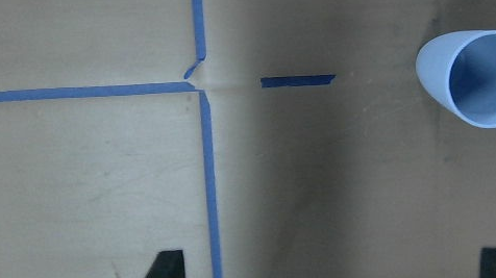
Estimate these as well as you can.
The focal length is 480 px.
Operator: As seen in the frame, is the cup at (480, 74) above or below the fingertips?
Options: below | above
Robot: above
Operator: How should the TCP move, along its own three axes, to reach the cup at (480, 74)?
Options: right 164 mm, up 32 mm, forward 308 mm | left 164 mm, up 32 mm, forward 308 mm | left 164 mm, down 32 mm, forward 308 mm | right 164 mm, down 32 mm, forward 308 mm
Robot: right 164 mm, up 32 mm, forward 308 mm
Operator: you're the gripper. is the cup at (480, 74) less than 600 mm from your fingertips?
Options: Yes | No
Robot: Yes
